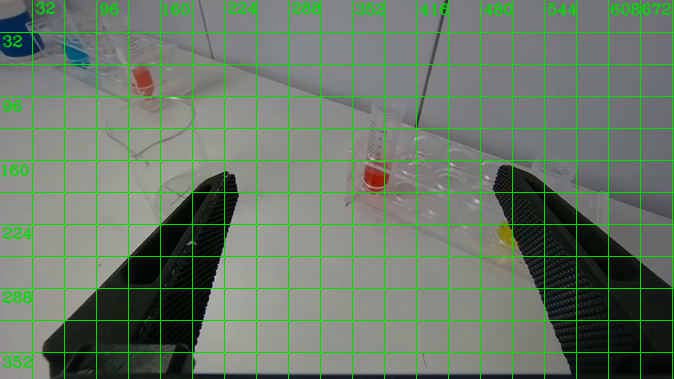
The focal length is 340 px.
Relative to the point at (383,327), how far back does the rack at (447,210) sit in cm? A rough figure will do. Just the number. 9
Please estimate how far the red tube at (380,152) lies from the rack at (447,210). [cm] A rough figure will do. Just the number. 11
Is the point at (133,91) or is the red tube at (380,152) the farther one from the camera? point at (133,91)
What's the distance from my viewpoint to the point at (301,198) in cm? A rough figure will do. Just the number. 40
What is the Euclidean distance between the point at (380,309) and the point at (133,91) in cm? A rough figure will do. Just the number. 47
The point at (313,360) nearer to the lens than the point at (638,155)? yes
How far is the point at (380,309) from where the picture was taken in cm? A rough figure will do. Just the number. 31
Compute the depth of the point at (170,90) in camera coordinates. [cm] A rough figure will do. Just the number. 53
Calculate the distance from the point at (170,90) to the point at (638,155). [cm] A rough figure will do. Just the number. 63
